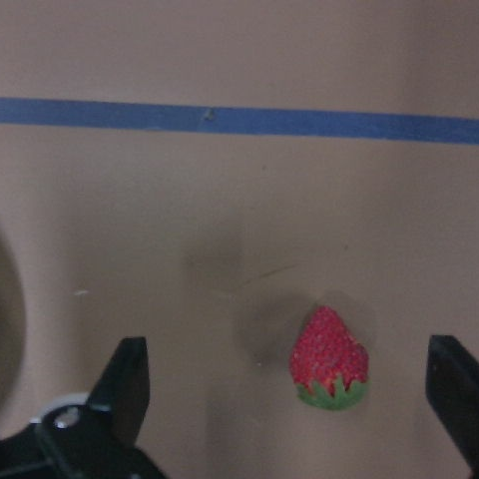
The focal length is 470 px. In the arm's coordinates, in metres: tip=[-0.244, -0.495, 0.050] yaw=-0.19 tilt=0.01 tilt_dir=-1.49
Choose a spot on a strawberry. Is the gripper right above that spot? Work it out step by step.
Strawberry: pixel (329, 361)
Spot straight below the gripper: (281, 306)
Error right in the image ≈ 0.018 m
Error up in the image ≈ -0.015 m
Image right, in the arm's axes = (cos(yaw), sin(yaw)) = (cos(-0.19), sin(-0.19)) = (0.982, -0.189)
Image up, in the arm's axes = (-sin(yaw), cos(yaw)) = (0.189, 0.982)
Move = error right * image right + error up * image up = 0.018 * (0.982, -0.189) + (-0.015) * (0.189, 0.982) = (0.015, -0.018) m
New position = tip + move = (-0.244, -0.495) + (0.015, -0.018) = (-0.229, -0.513) m
Length of the move = sqrt(0.015^2 + (-0.018)^2) = 0.023 m
Lined up (within 0.02 m)? 0.023 >= 0.02, so no
